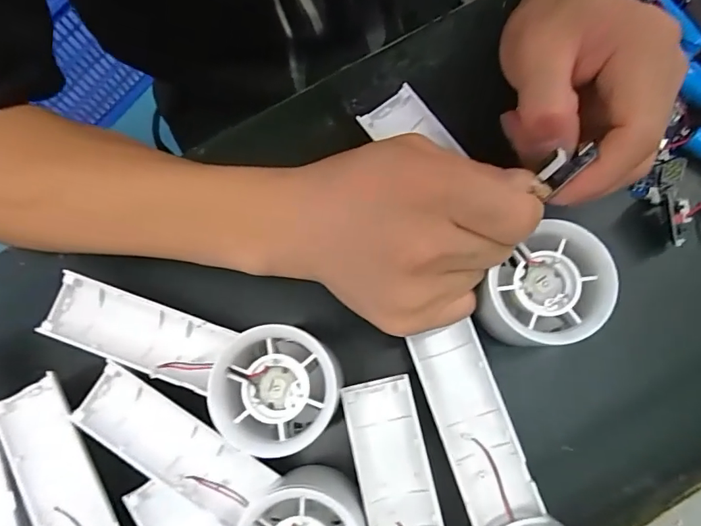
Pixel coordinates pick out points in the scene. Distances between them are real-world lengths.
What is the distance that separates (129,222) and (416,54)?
195mm

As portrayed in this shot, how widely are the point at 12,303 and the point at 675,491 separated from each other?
1.240 feet

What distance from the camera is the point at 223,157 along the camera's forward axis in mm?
292

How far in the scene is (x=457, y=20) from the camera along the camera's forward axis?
1.001 ft

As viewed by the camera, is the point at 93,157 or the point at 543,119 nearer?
the point at 543,119

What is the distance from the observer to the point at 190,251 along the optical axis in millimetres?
239

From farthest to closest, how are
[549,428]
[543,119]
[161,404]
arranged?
[549,428], [161,404], [543,119]

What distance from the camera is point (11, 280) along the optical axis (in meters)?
0.287

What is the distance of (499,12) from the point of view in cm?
30.6

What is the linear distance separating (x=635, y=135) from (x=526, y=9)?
7.8 centimetres

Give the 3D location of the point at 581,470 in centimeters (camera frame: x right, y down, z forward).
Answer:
(12.7, 11.4, 25.4)

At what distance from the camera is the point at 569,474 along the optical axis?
0.834ft

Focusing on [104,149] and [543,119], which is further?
[104,149]

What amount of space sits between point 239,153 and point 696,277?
11.15 inches

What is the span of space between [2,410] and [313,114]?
23.1 cm

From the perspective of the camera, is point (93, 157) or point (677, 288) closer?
point (93, 157)

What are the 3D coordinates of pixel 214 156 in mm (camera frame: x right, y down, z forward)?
(-81, -64, 292)

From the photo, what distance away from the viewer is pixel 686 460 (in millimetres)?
241

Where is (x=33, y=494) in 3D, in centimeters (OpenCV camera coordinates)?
(-15.3, 11.2, 23.4)

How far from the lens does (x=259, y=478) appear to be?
0.228 m

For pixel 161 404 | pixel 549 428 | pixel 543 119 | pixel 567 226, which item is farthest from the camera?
pixel 549 428

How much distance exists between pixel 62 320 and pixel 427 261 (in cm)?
19.7

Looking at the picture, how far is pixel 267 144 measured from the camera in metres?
0.295
